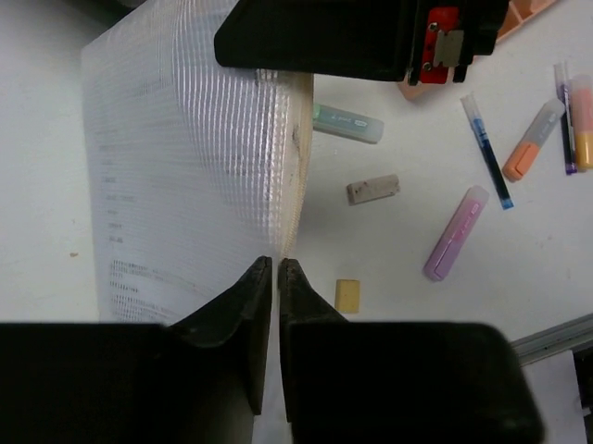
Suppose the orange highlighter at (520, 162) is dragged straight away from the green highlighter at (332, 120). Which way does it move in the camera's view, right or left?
right
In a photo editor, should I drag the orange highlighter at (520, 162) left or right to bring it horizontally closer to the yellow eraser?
left
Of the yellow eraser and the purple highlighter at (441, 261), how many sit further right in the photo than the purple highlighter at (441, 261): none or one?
none
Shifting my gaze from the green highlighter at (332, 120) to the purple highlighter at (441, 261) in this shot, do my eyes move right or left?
right
